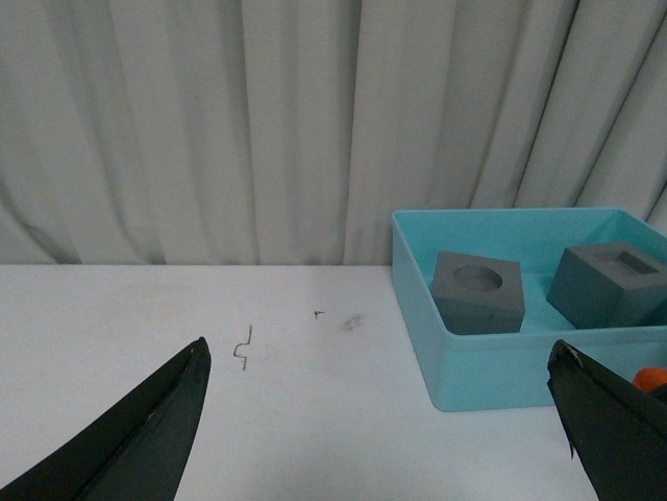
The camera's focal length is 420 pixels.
**Question:** Can you tell how far pixel (441, 389) is from the camera?
**Answer:** About 37.8cm from the camera.

**Question:** How far is pixel (509, 55) from me, looking through this camera?
**Answer:** Close to 45.6cm.

**Question:** I'd like the distance from the camera to pixel (454, 390).
**Answer:** Roughly 37.3cm from the viewpoint.

**Question:** distance from camera to pixel (621, 442)?
**Answer:** Pixel (621, 442) sits about 7.8cm away.

